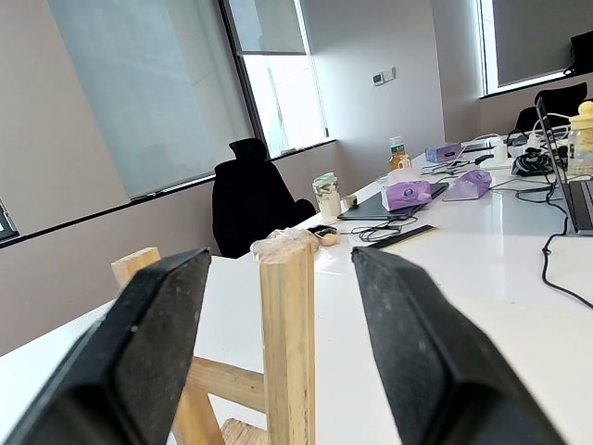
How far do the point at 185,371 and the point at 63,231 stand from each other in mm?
1532

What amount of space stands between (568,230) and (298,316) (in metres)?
0.639

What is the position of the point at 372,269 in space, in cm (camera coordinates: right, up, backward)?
(2.4, -0.9, -8.2)

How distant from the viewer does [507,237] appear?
1.834ft

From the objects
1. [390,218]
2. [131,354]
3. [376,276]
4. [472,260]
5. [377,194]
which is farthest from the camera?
[377,194]

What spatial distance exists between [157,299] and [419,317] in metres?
0.060

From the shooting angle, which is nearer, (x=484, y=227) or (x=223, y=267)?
(x=484, y=227)

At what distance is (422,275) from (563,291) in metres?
0.466

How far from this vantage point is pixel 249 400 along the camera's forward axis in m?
0.150

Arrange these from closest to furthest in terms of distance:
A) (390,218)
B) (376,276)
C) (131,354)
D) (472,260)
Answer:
(131,354)
(376,276)
(472,260)
(390,218)

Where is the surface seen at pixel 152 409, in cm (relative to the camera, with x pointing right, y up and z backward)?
(-3.2, -4.0, -6.5)

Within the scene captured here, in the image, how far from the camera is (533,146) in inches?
35.15

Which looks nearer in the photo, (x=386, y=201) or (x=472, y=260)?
(x=472, y=260)

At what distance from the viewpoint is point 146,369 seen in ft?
0.208

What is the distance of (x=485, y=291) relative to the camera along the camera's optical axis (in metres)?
0.428

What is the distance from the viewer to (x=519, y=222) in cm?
60.0

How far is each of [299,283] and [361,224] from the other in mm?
737

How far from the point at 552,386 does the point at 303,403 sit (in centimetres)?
27.9

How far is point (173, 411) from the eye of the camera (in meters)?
0.075

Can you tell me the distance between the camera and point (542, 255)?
472mm

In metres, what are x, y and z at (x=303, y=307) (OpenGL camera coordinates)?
(0.007, -0.035, -0.142)

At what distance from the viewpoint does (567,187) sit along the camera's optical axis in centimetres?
58.3
